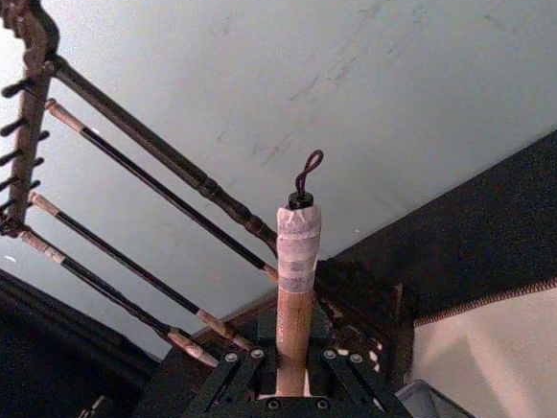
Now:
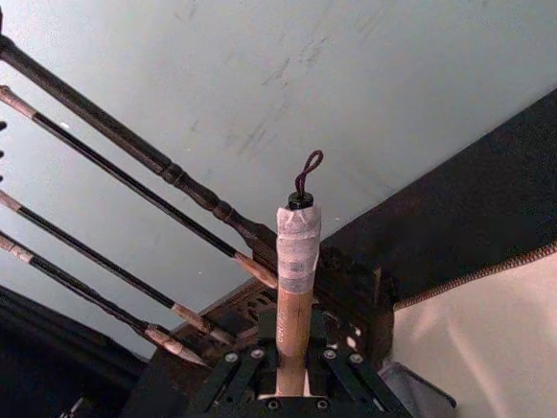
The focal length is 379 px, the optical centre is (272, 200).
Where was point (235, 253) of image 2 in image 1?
[264, 265]
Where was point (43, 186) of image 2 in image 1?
[71, 188]
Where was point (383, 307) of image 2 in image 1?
[405, 322]
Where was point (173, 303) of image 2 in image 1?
[197, 309]
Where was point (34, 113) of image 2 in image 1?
[83, 128]
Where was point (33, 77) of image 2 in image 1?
[84, 94]
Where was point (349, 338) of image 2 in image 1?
[371, 352]
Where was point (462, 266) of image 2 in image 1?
[485, 286]
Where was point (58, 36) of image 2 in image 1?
[96, 48]
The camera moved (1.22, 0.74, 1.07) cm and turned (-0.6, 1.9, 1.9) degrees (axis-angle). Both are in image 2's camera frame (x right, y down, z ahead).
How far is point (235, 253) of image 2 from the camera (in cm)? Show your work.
Same point in image 1: (264, 265)
Lens distortion: small
With the camera's turn undone = (264, 265) rotated by (0.6, -1.9, -1.9) degrees = (254, 261)
Shift in x = 254 − 235 = 19 px
Pixels from centre = 254 − 272 = -18 px
Depth = (focal length × move right − pixels from centre × move ahead) / shift = (379 × 1.22 − (-18) × 1.07) / 19 = (462.38 − (-19.26)) / 19 = 481.64 / 19 = 25.3 cm
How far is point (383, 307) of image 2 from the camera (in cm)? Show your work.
Same point in image 1: (405, 322)
Lens distortion: small
With the camera's turn undone = (405, 322) rotated by (0.6, -1.9, -1.9) degrees = (394, 312)
Shift in x = 394 − 383 = 11 px
Pixels from centre = 394 − 272 = 122 px
Depth = (focal length × move right − pixels from centre × move ahead) / shift = (379 × 1.22 − 122 × 1.07) / 11 = (462.38 − 130.54) / 11 = 331.84 / 11 = 30.2 cm
